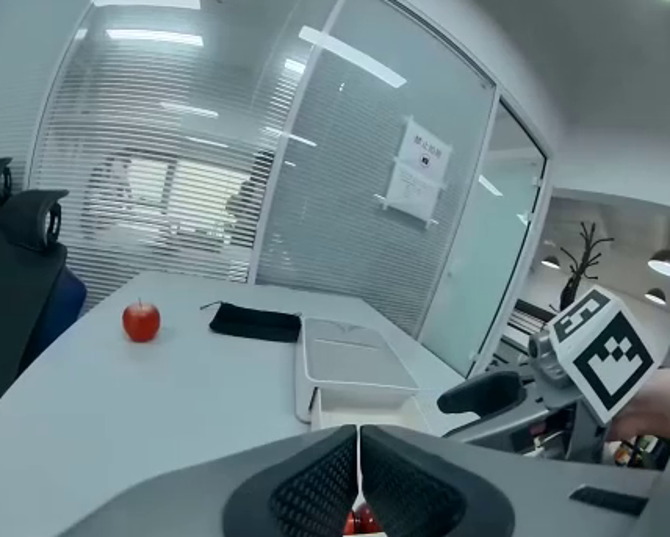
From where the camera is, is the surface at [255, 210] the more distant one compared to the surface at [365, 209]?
No.
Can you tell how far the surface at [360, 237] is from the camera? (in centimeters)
Approximately 113.4 centimeters.
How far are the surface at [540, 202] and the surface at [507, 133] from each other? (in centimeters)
Approximately 70.1 centimeters.
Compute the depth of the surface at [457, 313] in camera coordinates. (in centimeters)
Approximately 163.7 centimeters.
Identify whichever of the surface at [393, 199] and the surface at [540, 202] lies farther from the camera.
The surface at [540, 202].
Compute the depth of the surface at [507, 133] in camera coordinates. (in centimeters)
Approximately 144.2 centimeters.
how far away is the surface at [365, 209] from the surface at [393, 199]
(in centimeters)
Approximately 16.3 centimeters.
